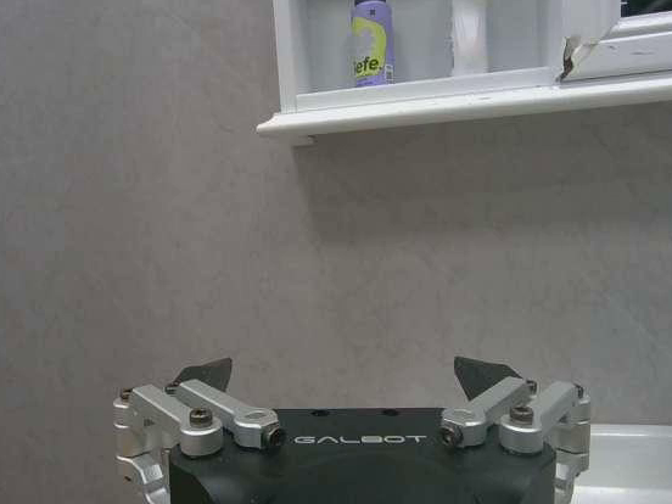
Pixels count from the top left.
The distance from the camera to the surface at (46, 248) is 680 millimetres.
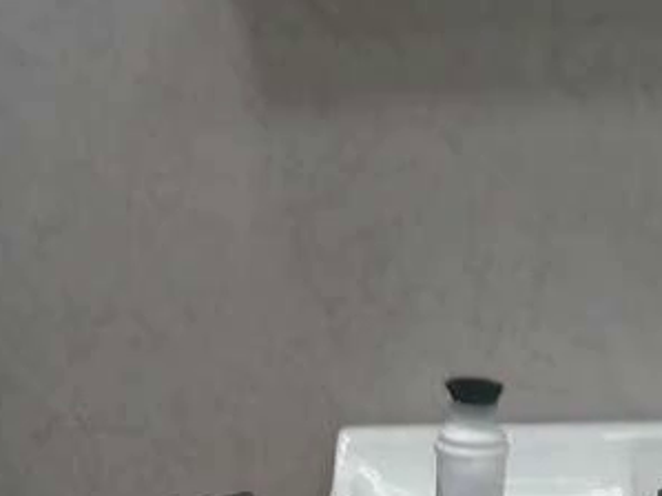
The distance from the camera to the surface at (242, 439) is 658 millimetres.
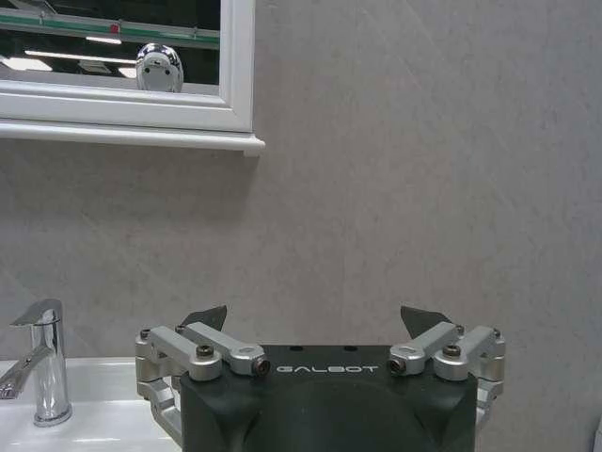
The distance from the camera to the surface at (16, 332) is 604 millimetres.
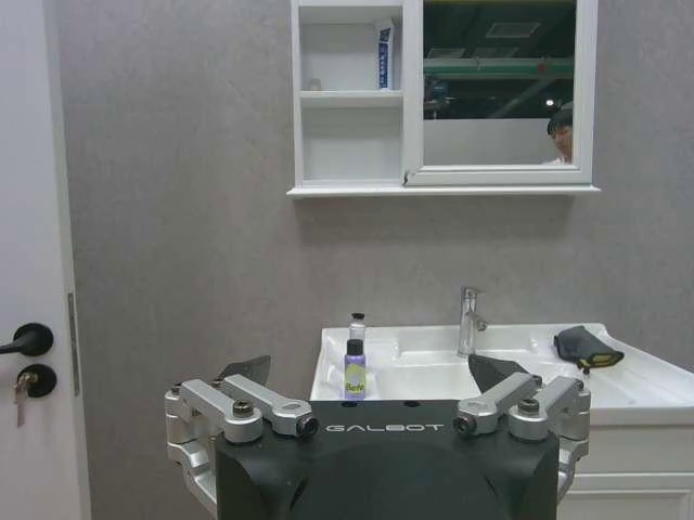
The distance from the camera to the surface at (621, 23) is 429 millimetres.
